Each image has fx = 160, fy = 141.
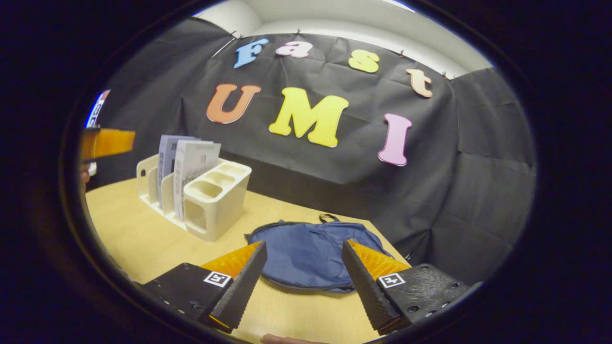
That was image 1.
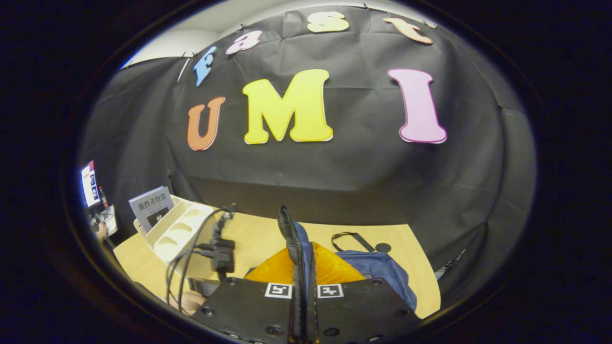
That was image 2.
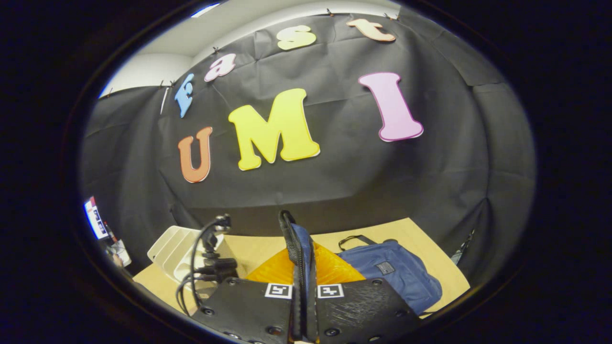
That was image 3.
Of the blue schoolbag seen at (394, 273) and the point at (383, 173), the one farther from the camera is the point at (383, 173).
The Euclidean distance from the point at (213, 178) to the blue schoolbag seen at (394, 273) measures 78.3 cm.
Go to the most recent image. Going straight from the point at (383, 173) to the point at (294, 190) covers 33.1 cm.
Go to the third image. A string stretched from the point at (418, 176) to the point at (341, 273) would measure 56.0 cm.
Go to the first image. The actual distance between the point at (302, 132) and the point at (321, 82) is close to 35.3 cm.
